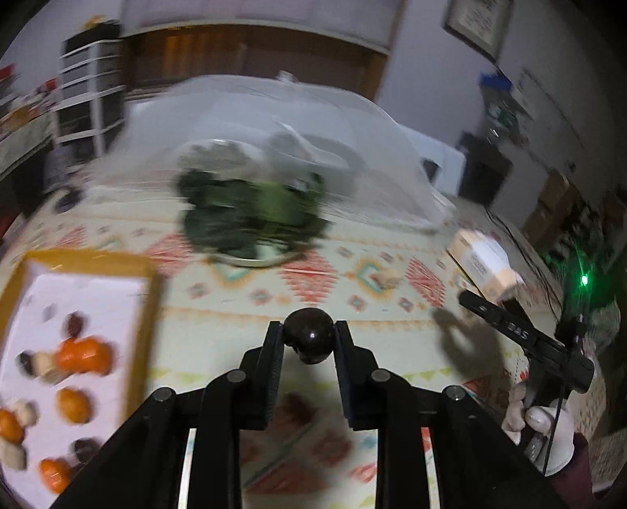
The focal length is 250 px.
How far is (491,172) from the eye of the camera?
121.4cm

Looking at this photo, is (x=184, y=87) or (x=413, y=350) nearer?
(x=413, y=350)

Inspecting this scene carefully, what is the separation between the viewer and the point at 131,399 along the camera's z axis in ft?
0.404

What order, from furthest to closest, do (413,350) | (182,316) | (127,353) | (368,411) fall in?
(413,350)
(182,316)
(127,353)
(368,411)

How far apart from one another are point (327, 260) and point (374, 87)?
4.210ft

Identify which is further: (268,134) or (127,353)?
(268,134)

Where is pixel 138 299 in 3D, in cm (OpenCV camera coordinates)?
(-18.5, 4.7, 21.2)

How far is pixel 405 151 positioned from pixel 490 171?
1284 millimetres

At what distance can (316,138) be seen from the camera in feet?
1.496

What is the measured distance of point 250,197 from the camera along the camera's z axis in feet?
0.927

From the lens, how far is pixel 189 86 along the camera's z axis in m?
0.340

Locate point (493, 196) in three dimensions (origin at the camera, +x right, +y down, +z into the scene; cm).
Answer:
(121.5, -40.5, 132.3)

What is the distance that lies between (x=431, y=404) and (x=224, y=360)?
188mm

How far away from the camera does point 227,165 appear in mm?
437

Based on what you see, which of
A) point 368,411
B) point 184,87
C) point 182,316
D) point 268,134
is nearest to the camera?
point 368,411

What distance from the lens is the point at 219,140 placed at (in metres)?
0.448

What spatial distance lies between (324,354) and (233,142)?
48.4cm

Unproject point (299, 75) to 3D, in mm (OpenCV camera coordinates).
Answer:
(-74, -1009, 1124)

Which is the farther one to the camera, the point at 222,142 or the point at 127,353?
the point at 222,142

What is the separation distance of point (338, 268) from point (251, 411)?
269 mm

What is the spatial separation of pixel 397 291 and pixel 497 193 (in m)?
1.580

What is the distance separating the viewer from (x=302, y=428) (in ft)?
0.560

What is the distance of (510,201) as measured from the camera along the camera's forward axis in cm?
172.7
